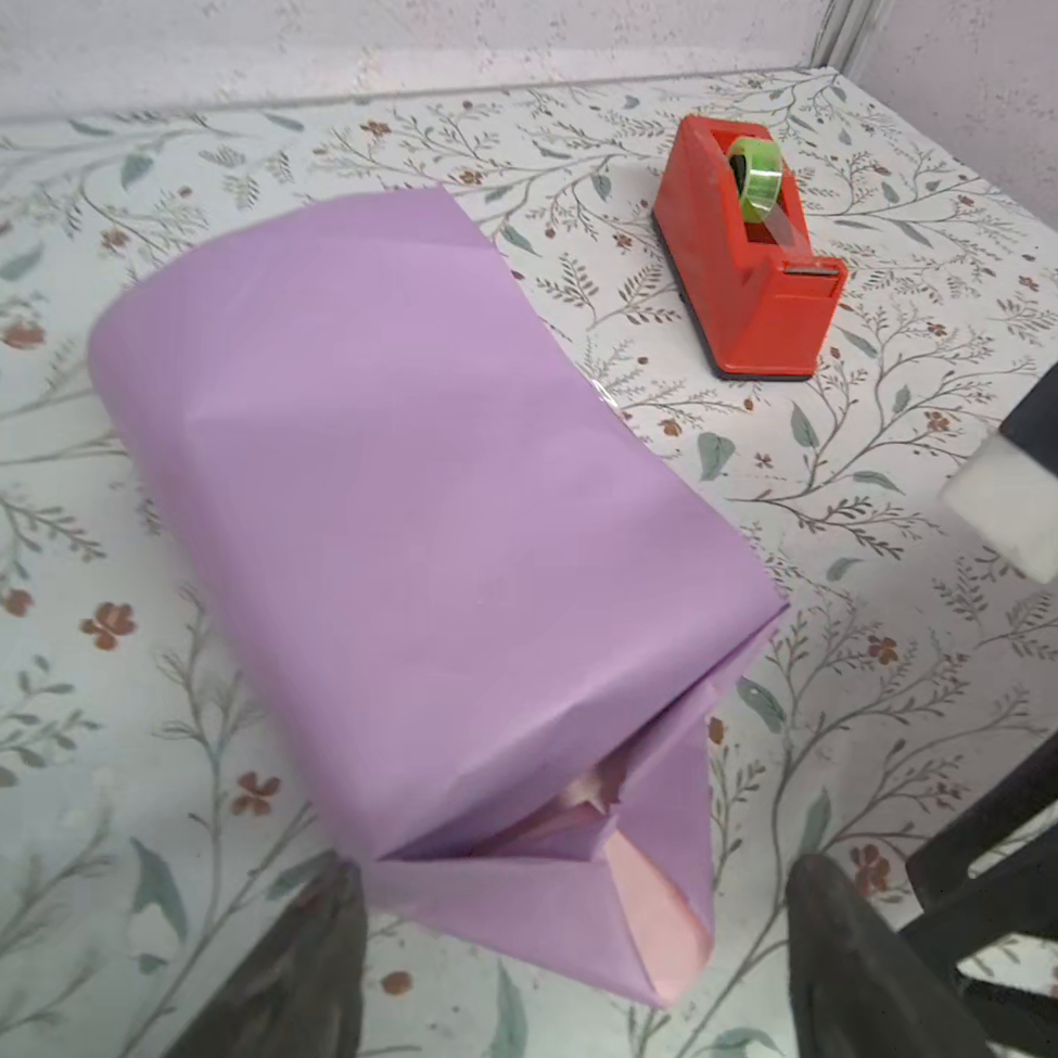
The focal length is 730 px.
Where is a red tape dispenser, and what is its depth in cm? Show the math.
Location: (751, 253)
Edges: (699, 115), (804, 380)
Span in pixels = √((804 − 699)² + (380 − 115)²) = 285 px
True span ≈ 16.5 cm
Depth = focal length × true span / span in pixels = 730 × 16.5 / 285 = 42.3 cm
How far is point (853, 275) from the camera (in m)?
0.506
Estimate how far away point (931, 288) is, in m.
0.517
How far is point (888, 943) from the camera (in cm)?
7.5
